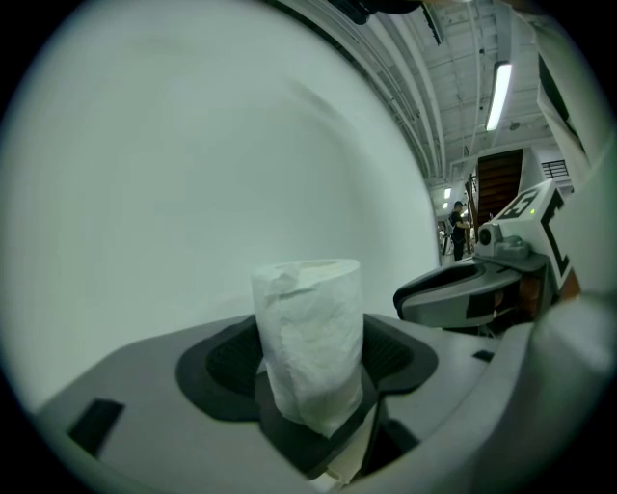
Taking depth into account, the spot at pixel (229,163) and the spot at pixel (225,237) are 3 inches apart.
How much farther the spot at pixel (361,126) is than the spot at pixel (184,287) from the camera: 11 inches.
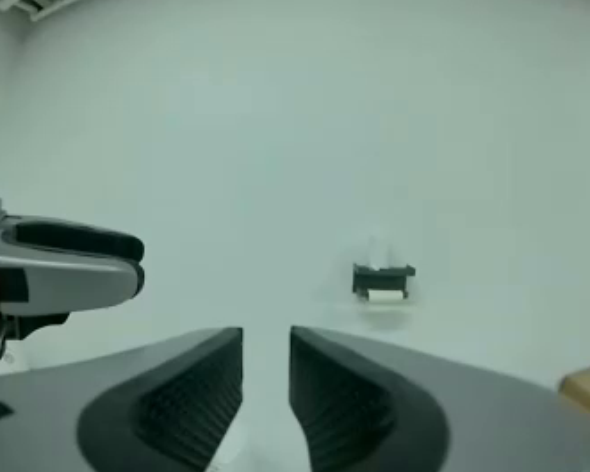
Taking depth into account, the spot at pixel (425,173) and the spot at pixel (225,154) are 26 inches apart.
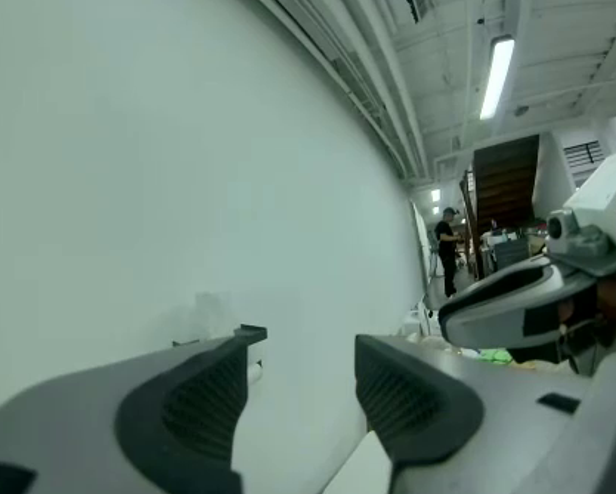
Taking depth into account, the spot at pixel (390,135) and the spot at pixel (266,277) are 93 inches apart.
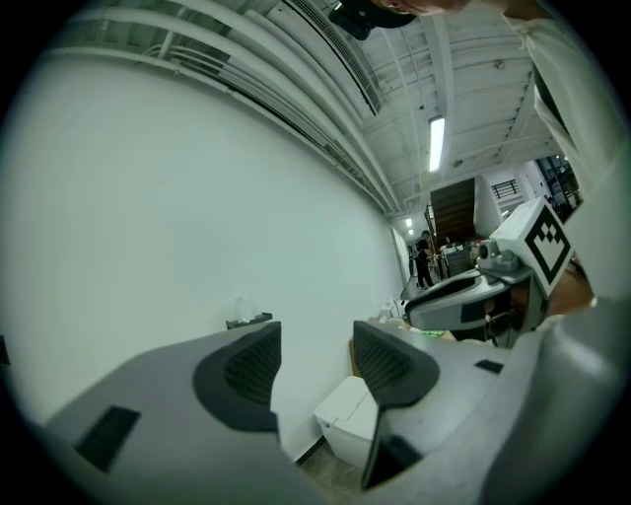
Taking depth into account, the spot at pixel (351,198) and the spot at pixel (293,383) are 82 inches apart.
